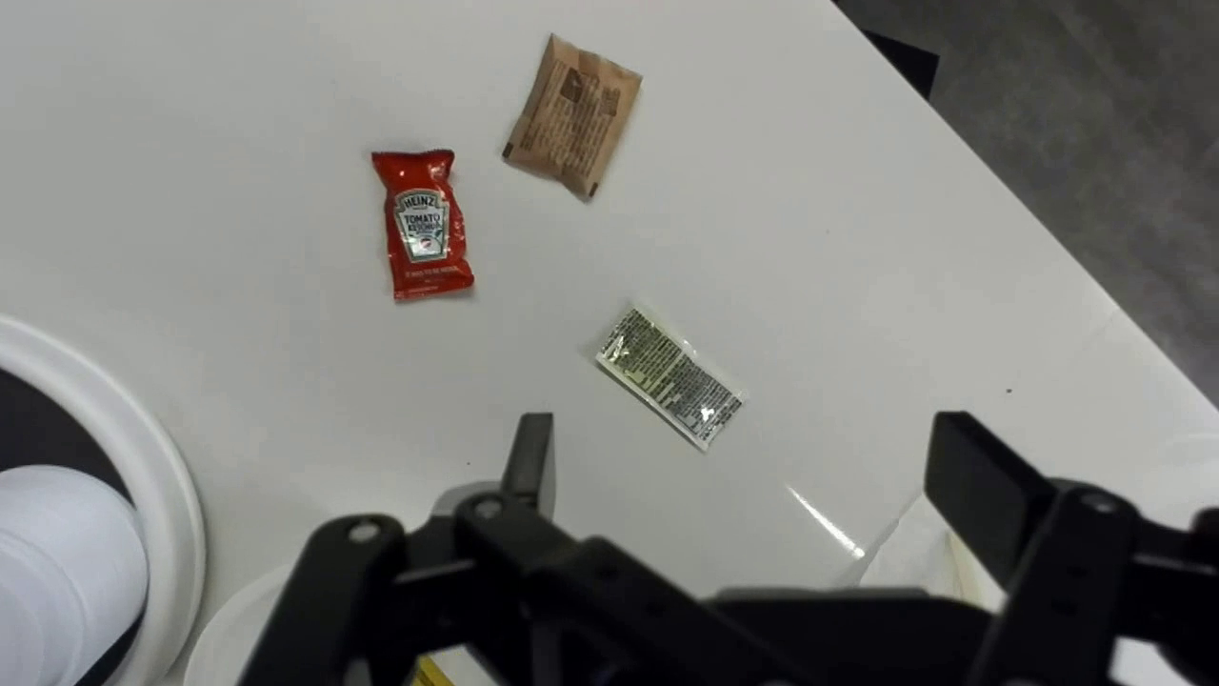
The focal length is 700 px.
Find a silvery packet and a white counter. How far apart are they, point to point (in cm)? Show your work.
Silvery packet: pixel (672, 378), depth: about 36.4 cm
White counter: pixel (237, 115), depth: about 32.7 cm
Difference in the image plane: about 24.1 cm
Depth difference = 36.4 - 32.7 = 3.7 cm
Distance = sqrt(difference in the image plane^2 + depth difference^2) = sqrt(24.1^2 + 3.7^2) = 24.4 cm
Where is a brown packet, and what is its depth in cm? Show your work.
Position in the image: (574, 118)
Opposite edges: (545, 178), (599, 56)
Apparent size = sqrt((599 - 545)^2 + (178 - 56)^2) = 133 px
Physical size: about 6.3 cm
Depth = focal length * physical size / apparent size = 700 * 6.3 / 133 = 33.2 cm
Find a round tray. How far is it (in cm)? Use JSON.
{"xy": [156, 457], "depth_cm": 32.8}
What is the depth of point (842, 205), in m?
0.36
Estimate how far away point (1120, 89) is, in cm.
117.9
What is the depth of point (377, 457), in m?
0.35
